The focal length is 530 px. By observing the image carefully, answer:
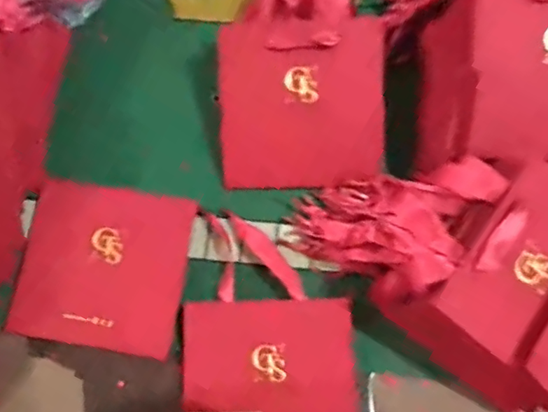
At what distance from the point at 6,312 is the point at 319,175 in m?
0.301

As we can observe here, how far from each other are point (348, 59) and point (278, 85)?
2.53 inches

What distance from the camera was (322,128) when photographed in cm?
48.4

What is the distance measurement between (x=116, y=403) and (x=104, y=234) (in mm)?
146

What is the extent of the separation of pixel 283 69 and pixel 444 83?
0.137 metres

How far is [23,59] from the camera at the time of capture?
47.9 centimetres

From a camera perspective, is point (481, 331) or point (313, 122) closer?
point (481, 331)

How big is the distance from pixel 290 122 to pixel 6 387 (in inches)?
13.31

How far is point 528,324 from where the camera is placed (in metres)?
0.376

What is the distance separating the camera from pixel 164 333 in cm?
43.9

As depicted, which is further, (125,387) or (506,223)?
(125,387)

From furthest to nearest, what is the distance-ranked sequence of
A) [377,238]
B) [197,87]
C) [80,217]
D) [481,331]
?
[197,87] > [80,217] > [377,238] > [481,331]

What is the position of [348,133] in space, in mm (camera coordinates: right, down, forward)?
(65, -61, 484)

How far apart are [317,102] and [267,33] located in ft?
0.239

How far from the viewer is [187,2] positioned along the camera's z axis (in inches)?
22.02

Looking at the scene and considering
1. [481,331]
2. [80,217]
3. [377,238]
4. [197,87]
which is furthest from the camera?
[197,87]

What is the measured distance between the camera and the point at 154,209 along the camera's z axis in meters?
0.461

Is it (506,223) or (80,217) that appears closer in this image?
(506,223)

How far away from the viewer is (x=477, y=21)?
0.446 m

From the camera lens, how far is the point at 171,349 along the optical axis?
1.421 ft

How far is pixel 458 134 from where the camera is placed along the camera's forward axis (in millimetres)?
446

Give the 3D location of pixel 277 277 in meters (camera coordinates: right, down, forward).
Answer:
(0.002, 0.064, 0.458)

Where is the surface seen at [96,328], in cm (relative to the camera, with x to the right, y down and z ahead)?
(-15.2, 10.6, 43.4)
